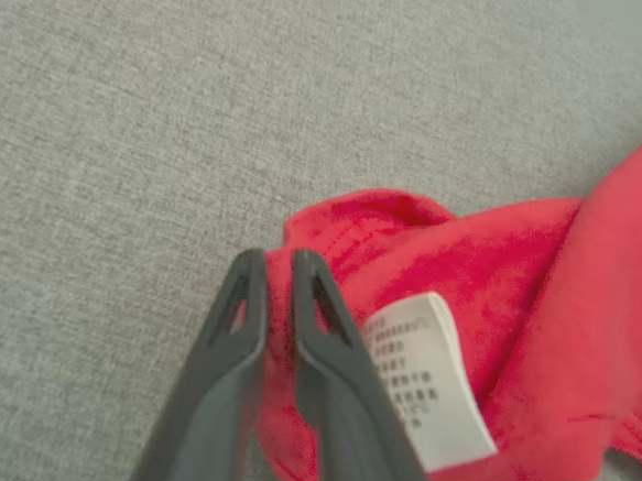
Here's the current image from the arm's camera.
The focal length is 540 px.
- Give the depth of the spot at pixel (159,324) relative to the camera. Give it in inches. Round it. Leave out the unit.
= 5
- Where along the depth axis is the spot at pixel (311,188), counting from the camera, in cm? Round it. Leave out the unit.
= 16
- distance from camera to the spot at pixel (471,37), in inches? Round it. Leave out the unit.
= 10
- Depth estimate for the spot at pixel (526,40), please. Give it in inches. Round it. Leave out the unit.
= 11
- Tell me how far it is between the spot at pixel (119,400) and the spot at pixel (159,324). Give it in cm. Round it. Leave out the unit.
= 2
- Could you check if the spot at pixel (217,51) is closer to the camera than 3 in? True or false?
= false
